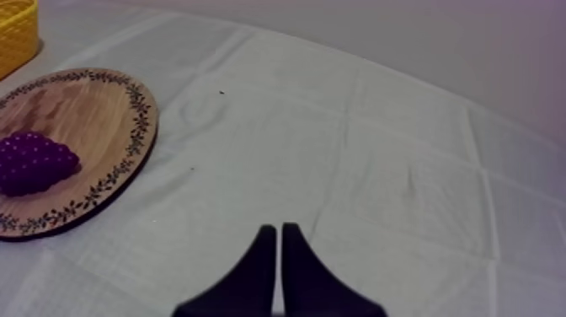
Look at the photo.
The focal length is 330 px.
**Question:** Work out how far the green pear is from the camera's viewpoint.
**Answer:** no green pear visible

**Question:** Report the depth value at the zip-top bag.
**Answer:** can't see any zip-top bag

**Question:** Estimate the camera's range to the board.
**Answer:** 13.5 in

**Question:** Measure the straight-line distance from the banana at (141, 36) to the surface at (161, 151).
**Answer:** banana not found

